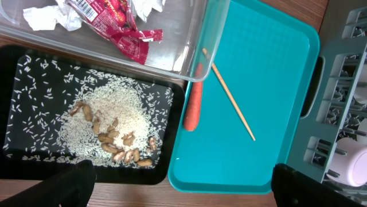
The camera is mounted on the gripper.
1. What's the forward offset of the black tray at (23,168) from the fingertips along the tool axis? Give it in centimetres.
14.7
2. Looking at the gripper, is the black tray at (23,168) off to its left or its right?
left
